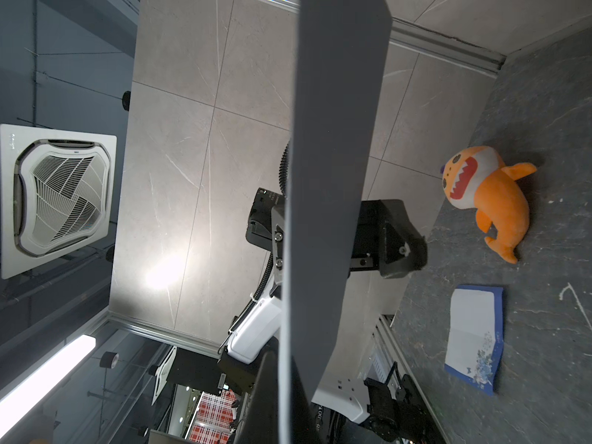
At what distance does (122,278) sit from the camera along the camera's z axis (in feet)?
2.611

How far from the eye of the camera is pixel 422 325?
2.093ft

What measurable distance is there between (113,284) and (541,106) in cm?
118.1

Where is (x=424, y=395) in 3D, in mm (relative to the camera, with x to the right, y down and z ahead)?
(285, 363, 571)

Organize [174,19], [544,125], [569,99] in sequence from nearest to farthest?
[569,99] → [544,125] → [174,19]

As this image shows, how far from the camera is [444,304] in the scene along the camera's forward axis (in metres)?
0.585

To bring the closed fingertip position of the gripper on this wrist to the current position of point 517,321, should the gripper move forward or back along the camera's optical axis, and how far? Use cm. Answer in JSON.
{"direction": "forward", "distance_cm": 32.9}

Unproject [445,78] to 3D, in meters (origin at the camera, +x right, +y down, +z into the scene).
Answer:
(0.392, -0.351, 0.676)

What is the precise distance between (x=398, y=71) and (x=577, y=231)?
0.503 meters

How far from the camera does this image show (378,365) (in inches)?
30.31

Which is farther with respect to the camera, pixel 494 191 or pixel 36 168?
pixel 36 168

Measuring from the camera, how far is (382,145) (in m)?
0.722

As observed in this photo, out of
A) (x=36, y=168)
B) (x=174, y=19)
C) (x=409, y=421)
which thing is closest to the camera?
(x=409, y=421)

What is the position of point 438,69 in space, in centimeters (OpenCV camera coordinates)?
(37.1, -37.3, 67.0)

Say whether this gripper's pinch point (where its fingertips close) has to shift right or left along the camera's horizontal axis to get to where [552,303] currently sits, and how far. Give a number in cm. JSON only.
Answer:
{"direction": "right", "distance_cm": 37.8}

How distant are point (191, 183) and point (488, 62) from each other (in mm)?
830

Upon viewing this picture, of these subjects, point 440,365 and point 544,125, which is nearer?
point 544,125

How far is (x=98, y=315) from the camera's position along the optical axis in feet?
2.659

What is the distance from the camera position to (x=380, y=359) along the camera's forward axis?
769 millimetres

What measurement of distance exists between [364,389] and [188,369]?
2.153 ft

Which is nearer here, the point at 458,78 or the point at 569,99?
the point at 569,99

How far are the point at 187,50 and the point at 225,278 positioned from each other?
2.012 ft

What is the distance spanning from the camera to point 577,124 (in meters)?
0.417

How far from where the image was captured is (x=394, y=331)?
2.449 feet

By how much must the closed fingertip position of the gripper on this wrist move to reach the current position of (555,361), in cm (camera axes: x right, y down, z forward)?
(36.1, 12.9, 26.8)

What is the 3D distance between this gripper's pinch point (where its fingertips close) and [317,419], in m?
0.846

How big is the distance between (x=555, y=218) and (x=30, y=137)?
220.4cm
